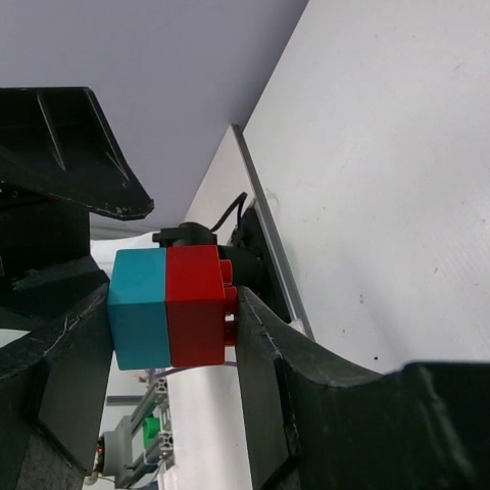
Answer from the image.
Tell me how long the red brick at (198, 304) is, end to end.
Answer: approximately 4.2 centimetres
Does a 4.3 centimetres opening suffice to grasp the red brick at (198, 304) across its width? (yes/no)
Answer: yes
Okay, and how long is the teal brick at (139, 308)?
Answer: approximately 4.2 centimetres
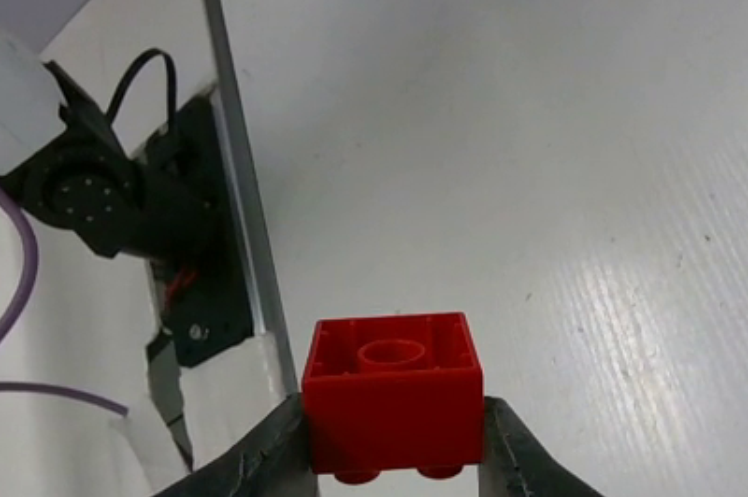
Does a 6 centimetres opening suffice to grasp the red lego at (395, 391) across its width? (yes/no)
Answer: yes
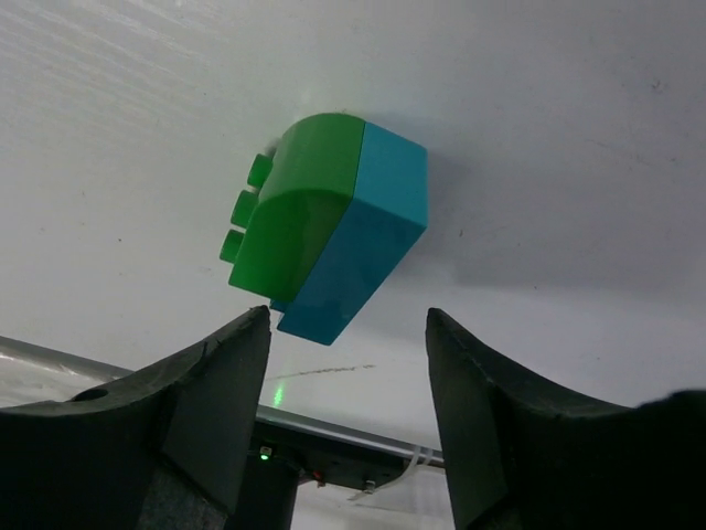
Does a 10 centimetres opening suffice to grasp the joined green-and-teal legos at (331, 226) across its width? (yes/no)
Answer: yes
